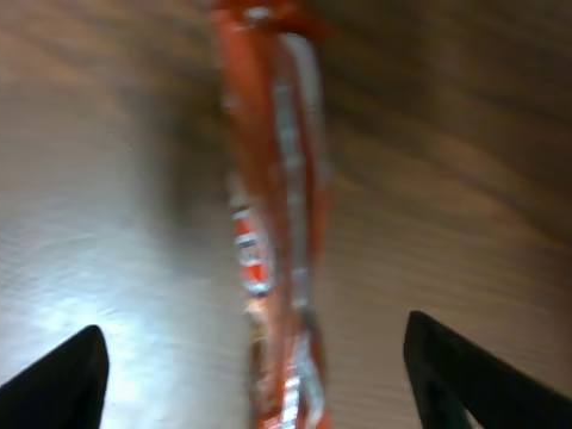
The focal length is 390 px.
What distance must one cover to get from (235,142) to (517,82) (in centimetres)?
12.2

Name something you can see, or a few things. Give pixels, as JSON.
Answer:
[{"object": "orange wrapper", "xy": [266, 179]}]

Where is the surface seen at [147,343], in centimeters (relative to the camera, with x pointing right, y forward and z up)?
(-5.7, 15.4, -5.3)

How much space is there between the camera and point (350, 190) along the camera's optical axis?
16.3 centimetres

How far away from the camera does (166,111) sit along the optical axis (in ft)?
0.464

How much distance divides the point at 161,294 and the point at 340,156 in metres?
0.092

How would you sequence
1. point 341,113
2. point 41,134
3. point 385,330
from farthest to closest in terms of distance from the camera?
point 385,330, point 341,113, point 41,134

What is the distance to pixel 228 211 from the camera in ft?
0.502

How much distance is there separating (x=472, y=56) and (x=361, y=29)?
49mm

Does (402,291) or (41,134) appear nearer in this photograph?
(41,134)

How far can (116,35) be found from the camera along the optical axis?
0.133 m

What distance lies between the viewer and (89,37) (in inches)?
5.17

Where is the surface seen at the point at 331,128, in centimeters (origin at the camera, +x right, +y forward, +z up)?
(1.8, 15.7, 3.5)

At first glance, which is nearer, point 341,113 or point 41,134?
point 41,134

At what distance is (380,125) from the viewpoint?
162mm

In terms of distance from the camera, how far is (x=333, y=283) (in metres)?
0.168

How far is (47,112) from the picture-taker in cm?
13.2

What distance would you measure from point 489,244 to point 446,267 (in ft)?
0.073
